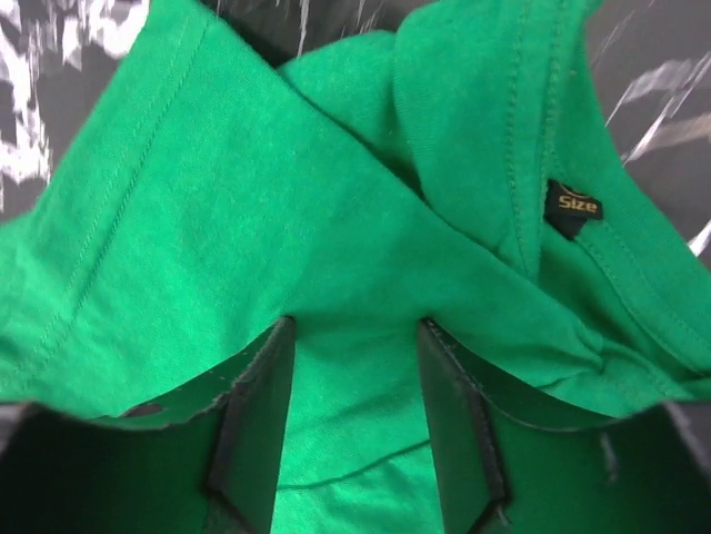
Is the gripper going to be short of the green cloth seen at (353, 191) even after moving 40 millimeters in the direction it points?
no

